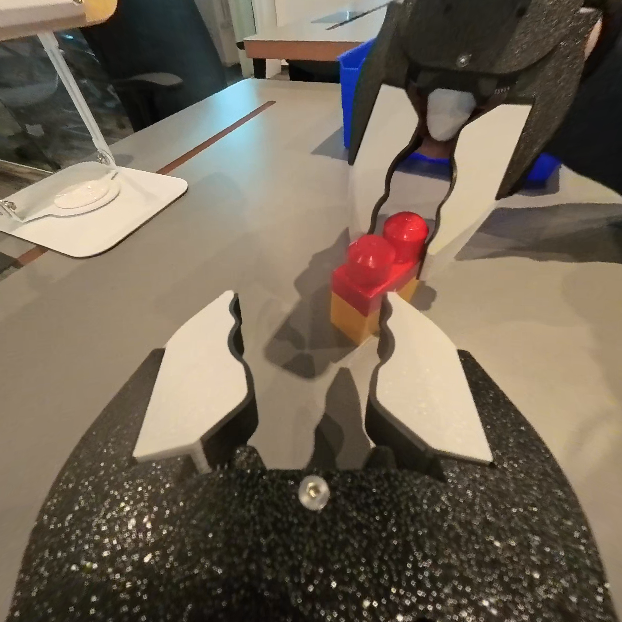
Query: distance from camera to point (73, 139)? Reply in plain English.
Result: Roughly 2.219 meters from the viewpoint.
Query: distance from camera to point (601, 451)? Reply in plain English.
Result: Roughly 0.147 meters from the viewpoint.
Query: distance from camera to point (17, 376)? Reply in plain English.
Result: Roughly 0.193 meters from the viewpoint.
Query: distance from camera to point (268, 188)? Reply in plain English.
Result: Roughly 0.342 meters from the viewpoint.
Query: distance from camera to point (11, 0)? Reply in plain English.
Result: Roughly 0.221 meters from the viewpoint.
